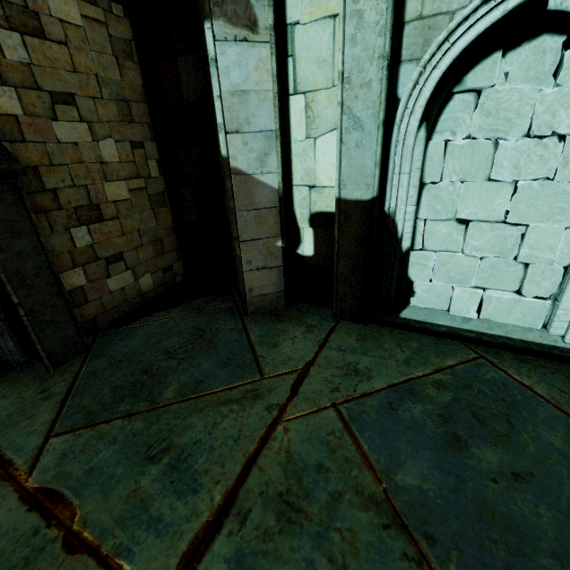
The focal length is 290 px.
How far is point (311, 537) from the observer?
2.17m

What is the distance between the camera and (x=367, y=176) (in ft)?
12.4

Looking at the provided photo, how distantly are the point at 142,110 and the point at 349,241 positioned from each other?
4.31 meters

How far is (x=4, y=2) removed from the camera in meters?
3.35

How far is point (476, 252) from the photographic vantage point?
4.21 metres

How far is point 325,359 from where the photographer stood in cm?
399

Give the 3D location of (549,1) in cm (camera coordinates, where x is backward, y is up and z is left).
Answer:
(-288, 284, -266)

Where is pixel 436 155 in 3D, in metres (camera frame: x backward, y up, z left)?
(-3.93, 1.77, -2.08)

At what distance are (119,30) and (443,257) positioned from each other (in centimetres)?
621

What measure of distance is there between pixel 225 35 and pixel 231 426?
4.63 metres

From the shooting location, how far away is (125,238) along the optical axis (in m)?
5.13

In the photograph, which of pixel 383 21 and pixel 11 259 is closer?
pixel 383 21

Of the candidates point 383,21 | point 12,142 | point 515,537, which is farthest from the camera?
point 12,142

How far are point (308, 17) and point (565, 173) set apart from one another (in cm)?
368

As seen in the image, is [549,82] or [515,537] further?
[549,82]

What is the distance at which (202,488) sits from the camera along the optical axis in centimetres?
253

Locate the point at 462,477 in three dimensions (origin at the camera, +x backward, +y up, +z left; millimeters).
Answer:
(-2507, -1676, -1552)

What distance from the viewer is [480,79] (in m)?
3.42

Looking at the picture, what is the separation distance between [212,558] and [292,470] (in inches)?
33.9

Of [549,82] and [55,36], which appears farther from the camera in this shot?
[55,36]

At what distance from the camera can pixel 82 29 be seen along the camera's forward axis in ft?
13.4

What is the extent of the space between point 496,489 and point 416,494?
0.67 m

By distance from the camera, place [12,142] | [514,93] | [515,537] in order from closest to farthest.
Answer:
[515,537] < [514,93] < [12,142]
